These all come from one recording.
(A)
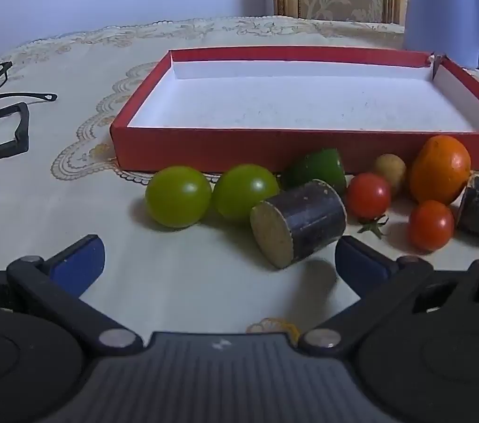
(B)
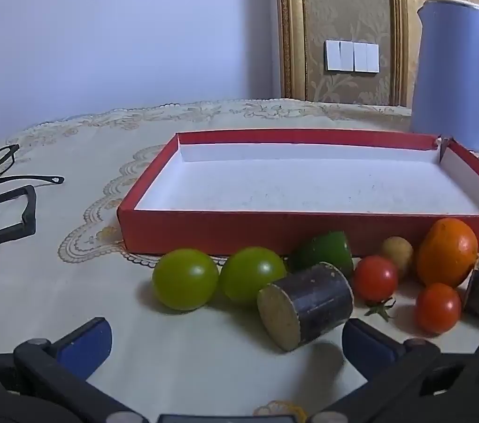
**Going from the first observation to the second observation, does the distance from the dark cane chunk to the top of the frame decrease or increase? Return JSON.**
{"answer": "increase"}

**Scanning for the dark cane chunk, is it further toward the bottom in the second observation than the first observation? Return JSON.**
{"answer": "yes"}

